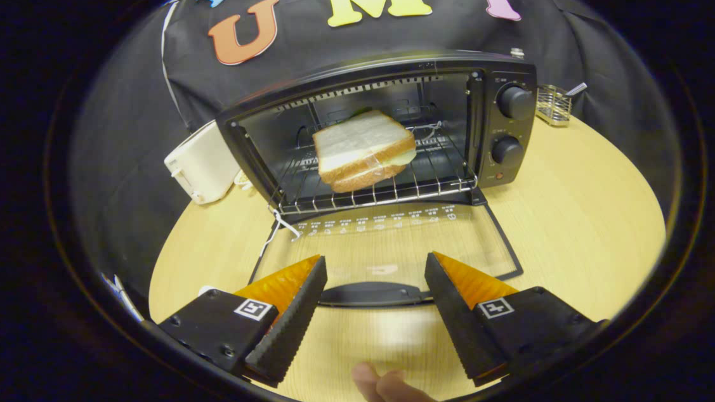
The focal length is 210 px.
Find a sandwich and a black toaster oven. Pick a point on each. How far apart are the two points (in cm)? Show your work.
Sandwich: at (364, 146), depth ≈ 20.5 cm
Black toaster oven: at (457, 94), depth ≈ 18.8 cm
Gap in the image plane ≈ 11.8 cm
Depth gap = 20.5 − 18.8 = 1.7 cm
Distance = √(gap in the image plane² + depth gap²) = √(11.8² + 1.7²) = 11.9 cm
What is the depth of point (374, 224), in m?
0.254
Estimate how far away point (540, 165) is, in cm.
26.6
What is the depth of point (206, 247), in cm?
25.8
